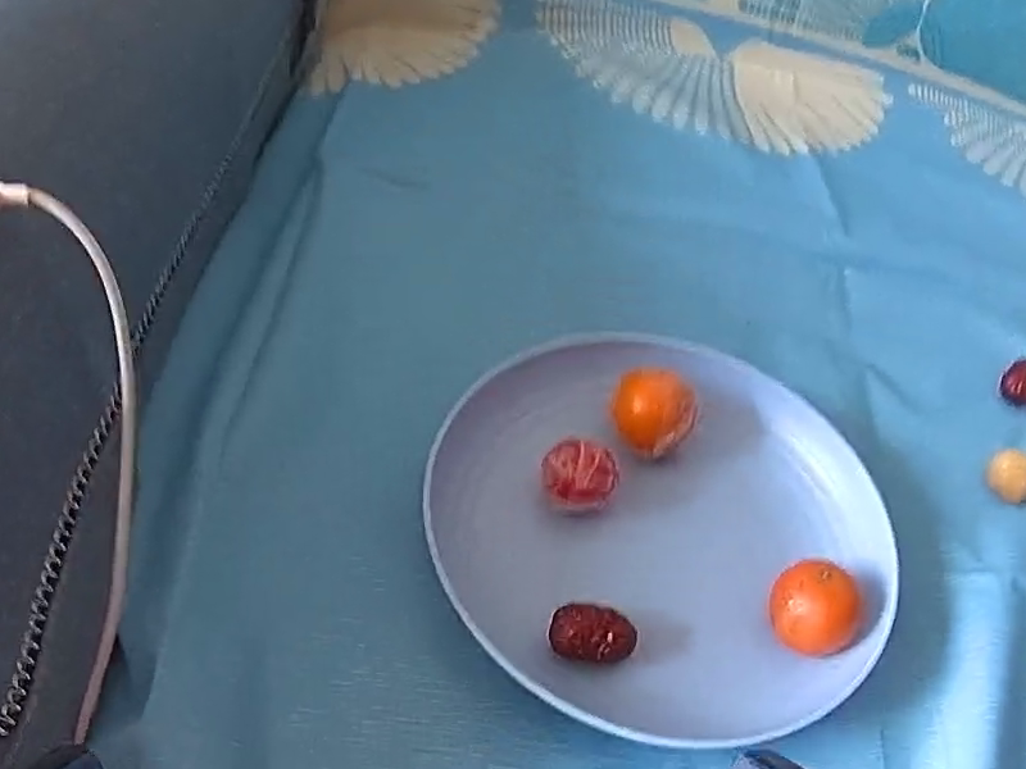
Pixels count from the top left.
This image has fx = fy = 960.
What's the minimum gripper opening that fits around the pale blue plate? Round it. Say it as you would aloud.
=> Twenty centimetres
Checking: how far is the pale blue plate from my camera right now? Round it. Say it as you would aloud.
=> Thirty-nine centimetres
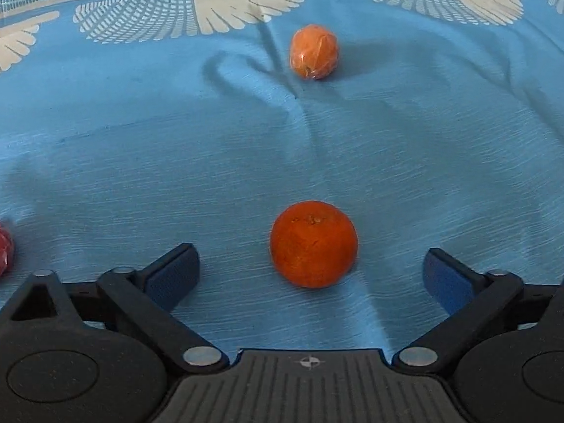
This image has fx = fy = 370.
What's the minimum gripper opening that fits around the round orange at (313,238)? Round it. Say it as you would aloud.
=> Four centimetres
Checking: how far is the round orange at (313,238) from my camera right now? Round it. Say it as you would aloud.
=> Fourteen centimetres
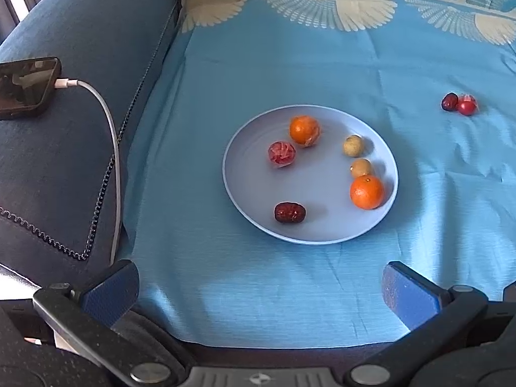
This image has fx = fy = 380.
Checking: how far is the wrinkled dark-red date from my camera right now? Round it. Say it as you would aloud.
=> Thirty-nine centimetres
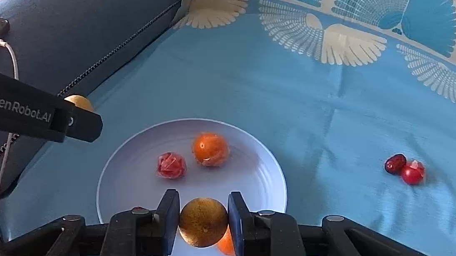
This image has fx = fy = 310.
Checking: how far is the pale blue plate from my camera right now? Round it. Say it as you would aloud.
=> Thirty-four centimetres
